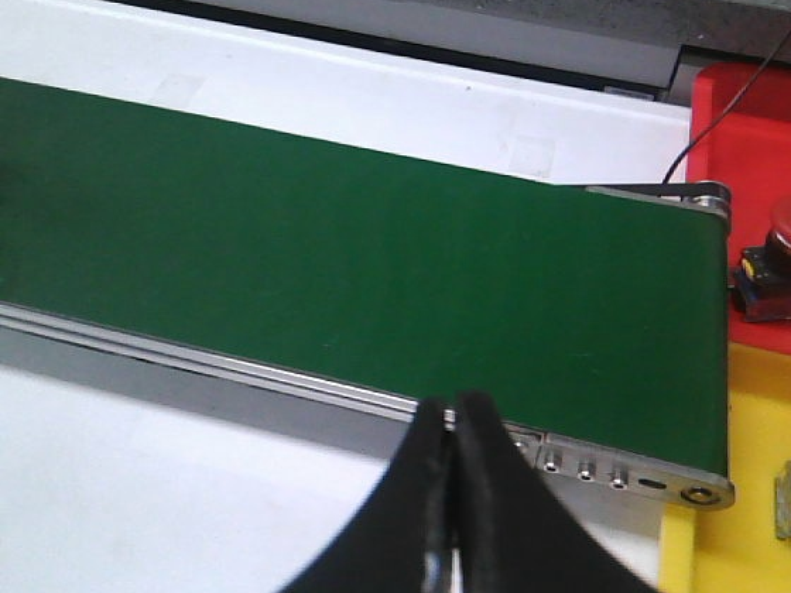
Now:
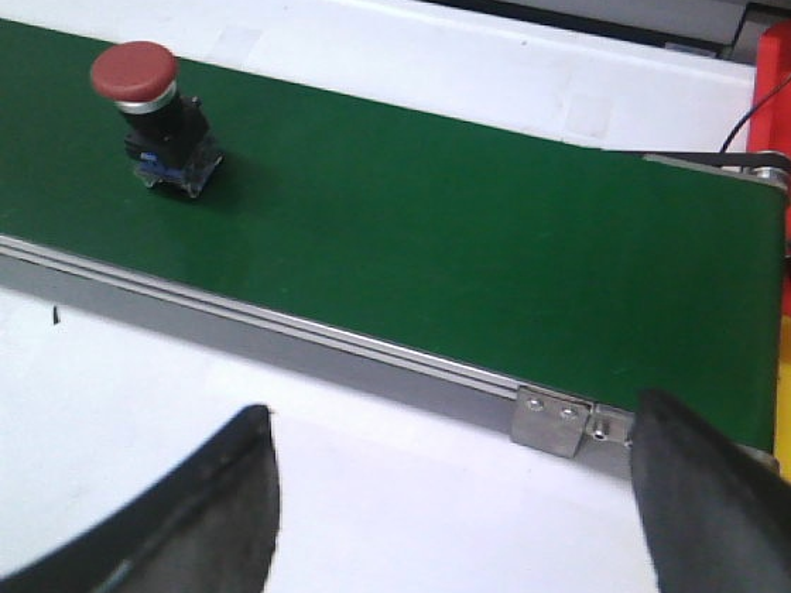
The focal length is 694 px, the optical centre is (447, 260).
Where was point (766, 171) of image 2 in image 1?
[705, 200]
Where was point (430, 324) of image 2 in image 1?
[372, 357]
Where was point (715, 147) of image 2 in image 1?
[656, 181]
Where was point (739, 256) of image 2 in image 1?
[683, 281]
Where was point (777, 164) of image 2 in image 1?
[716, 193]
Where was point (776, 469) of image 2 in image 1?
[730, 492]
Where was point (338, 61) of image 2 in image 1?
[282, 106]
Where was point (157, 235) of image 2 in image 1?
[83, 275]
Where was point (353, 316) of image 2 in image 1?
[292, 353]
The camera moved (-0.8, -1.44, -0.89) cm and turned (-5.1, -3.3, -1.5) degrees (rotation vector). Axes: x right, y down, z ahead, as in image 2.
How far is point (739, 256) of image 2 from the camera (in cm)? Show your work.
Match in image 1: (683, 281)
Lens distortion: small
Without the rotation = (683, 281) rotated by (5.1, 3.3, 1.5) degrees = (729, 226)
Disparity in y = 226 − 256 = -30 px
Pixels from centre = 226 − 260 = -34 px
Depth = (focal length × move down − pixels from centre × move ahead) ÷ disparity = (694 × (-1.44) − (-34) × (-0.89)) ÷ (-30) = (-999.36 − 30.26) ÷ (-30) = -1029.62 ÷ (-30) = 34.3 cm
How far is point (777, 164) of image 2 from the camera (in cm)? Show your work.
Match in image 1: (716, 193)
Lens distortion: small
Without the rotation = (716, 193) rotated by (5.1, 3.3, 1.5) degrees = (769, 135)
Disparity in y = 135 − 164 = -29 px
Pixels from centre = 135 − 260 = -125 px
Depth = (focal length × move down − pixels from centre × move ahead) ÷ disparity = (694 × (-1.44) − (-125) × (-0.89)) ÷ (-29) = (-999.36 − 111.25) ÷ (-29) = -1110.61 ÷ (-29) = 38.3 cm
